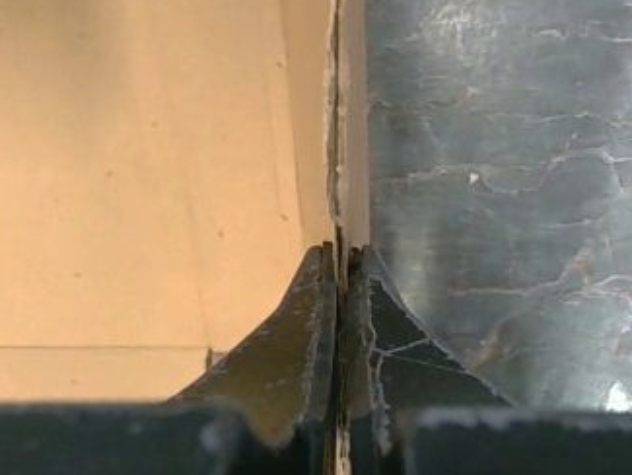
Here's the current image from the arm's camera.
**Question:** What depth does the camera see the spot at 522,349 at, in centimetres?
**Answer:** roughly 42.2 centimetres

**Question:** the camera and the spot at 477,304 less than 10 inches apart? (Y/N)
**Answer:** N

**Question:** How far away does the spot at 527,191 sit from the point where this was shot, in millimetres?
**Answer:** roughly 372 millimetres

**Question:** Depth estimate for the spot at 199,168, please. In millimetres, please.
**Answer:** roughly 378 millimetres

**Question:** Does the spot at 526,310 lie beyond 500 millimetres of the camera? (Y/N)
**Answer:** N

